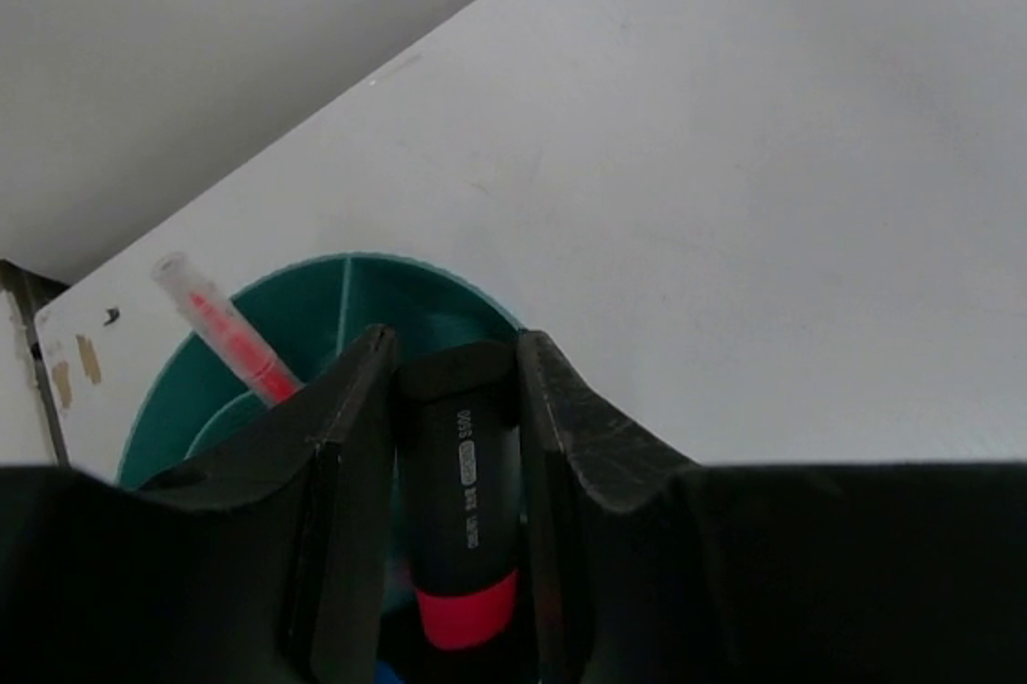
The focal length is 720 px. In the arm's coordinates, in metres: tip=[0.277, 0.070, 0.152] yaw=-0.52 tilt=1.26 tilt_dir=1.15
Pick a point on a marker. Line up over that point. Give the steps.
Marker: at (458, 444)
Going straight down, the gripper lands at: (459, 338)
Offset right in the picture ≈ 0.001 m
Offset up in the picture ≈ -0.021 m
Picture right, in the arm's axes = (cos(yaw), sin(yaw)) = (cos(-0.52), sin(-0.52)) = (0.868, -0.497)
Picture up, in the arm's axes = (-sin(yaw), cos(yaw)) = (0.497, 0.868)
Move = offset right × picture right + offset up × picture up = 0.001 × (0.868, -0.497) + (-0.021) × (0.497, 0.868) = (-0.010, -0.019) m
Target = tip + move = (0.277, 0.070) + (-0.010, -0.019) = (0.267, 0.051) m
Distance to move = √((-0.010)² + (-0.019)²) = 0.021 m
Lined up already (within 0.02 m)? 0.021 ≥ 0.02, so no
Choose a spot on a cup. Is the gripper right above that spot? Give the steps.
Cup: at (355, 280)
Going straight down, the gripper lands at: (459, 338)
Offset right in the picture ≈ -0.050 m
Offset up in the picture ≈ 0.033 m
Picture right, in the arm's axes = (cos(yaw), sin(yaw)) = (cos(-0.52), sin(-0.52)) = (0.868, -0.497)
Picture up, in the arm's axes = (-sin(yaw), cos(yaw)) = (0.497, 0.868)
Move = offset right × picture right + offset up × picture up = -0.050 × (0.868, -0.497) + 0.033 × (0.497, 0.868) = (-0.027, 0.053) m
Target = tip + move = (0.277, 0.070) + (-0.027, 0.053) = (0.250, 0.123) m
Distance to move = √((-0.027)² + 0.053²) = 0.059 m
Lined up (within 0.02 m)? 0.059 ≥ 0.02, so no
